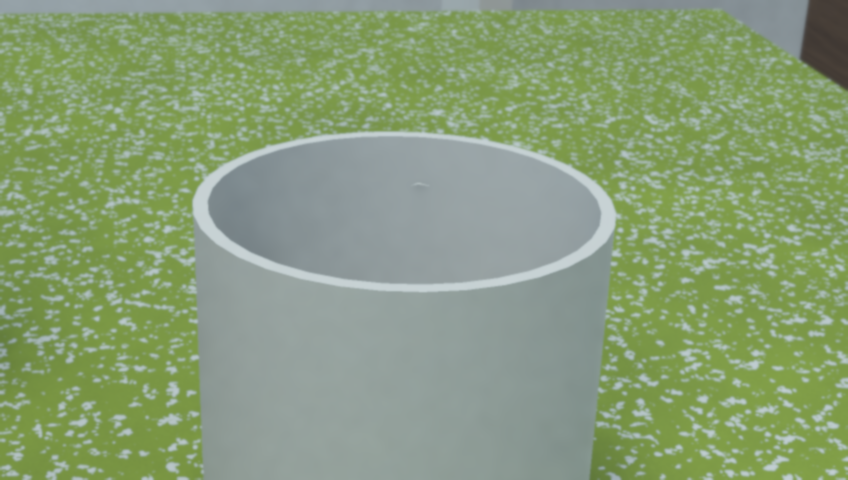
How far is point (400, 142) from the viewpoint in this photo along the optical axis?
31.7 centimetres

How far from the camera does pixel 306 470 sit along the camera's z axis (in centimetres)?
25.8

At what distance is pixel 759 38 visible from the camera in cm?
74.9

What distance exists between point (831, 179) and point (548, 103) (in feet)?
0.47

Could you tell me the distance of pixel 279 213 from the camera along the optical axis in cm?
31.1

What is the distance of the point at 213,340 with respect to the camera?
10.48 inches

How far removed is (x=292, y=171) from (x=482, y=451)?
3.52 inches

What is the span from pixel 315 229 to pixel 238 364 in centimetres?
6.7

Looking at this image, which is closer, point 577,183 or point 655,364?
point 577,183

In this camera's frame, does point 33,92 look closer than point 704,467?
No

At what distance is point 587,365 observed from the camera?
270mm

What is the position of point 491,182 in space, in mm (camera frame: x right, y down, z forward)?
(16, -14, 316)

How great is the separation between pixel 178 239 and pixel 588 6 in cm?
230.6

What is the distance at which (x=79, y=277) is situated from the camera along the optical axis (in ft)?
1.42

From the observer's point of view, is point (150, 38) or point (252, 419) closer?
point (252, 419)

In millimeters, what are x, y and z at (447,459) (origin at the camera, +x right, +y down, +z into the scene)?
(5, 42, 254)

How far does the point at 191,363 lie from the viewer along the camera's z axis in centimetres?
38.2

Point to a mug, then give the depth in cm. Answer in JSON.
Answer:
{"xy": [400, 347], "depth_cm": 24.3}
